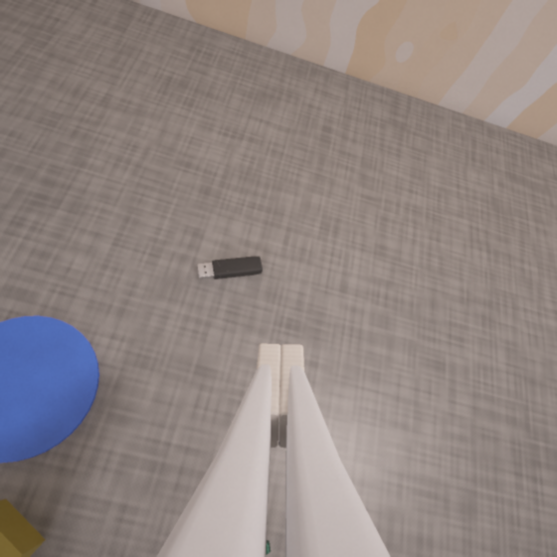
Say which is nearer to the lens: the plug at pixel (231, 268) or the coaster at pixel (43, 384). coaster
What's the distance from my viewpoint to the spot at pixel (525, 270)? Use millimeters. 392
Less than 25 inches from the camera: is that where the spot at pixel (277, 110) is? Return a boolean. true
